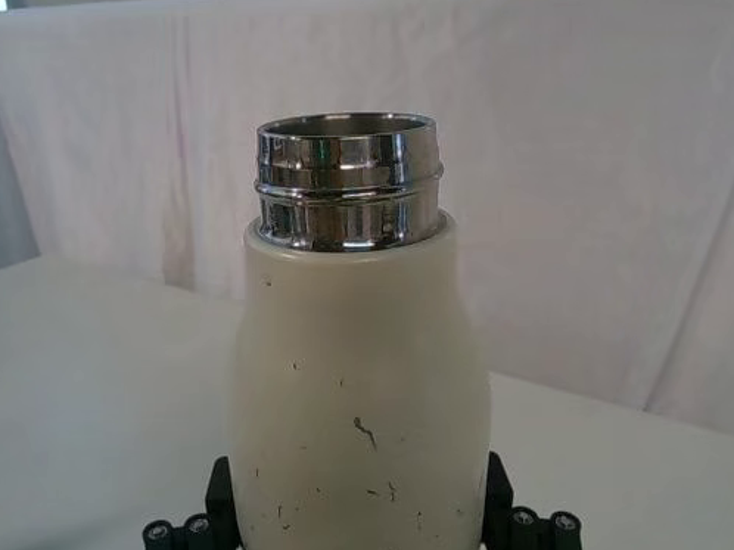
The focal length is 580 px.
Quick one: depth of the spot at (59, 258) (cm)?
Estimated at 75 centimeters.

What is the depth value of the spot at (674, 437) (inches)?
The depth is 16 inches.

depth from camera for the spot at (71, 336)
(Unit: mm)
I'd say 536 millimeters.

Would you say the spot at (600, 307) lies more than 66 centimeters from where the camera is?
Nope.

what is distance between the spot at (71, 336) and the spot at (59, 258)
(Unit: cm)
26 centimeters

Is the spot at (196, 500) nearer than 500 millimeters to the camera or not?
Yep.

